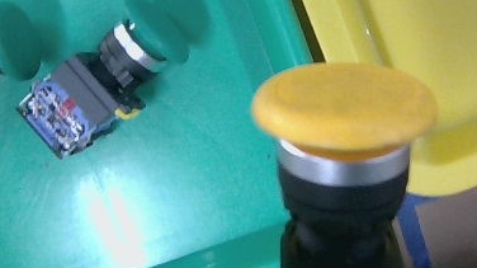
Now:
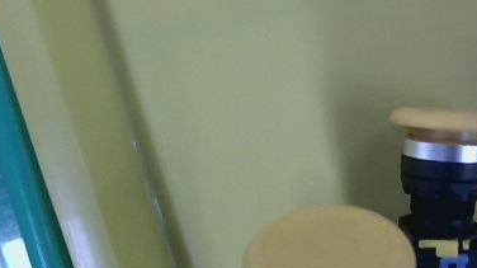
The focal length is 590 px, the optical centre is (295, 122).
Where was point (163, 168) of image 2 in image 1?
out of view
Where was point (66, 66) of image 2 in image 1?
out of view
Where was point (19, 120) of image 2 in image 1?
out of view
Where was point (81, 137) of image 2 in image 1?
out of view
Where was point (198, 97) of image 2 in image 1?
out of view
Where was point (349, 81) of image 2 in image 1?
out of view
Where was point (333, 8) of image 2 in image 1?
out of view
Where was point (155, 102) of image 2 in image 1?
out of view
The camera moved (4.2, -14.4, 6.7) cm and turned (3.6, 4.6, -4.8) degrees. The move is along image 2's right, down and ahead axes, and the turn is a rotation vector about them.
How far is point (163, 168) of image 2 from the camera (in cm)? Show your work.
In image 1: out of view, so can't triangulate
Estimated depth ~ 21.8 cm
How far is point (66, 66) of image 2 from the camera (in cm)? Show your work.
In image 1: out of view, so can't triangulate
Estimated depth ~ 19.5 cm
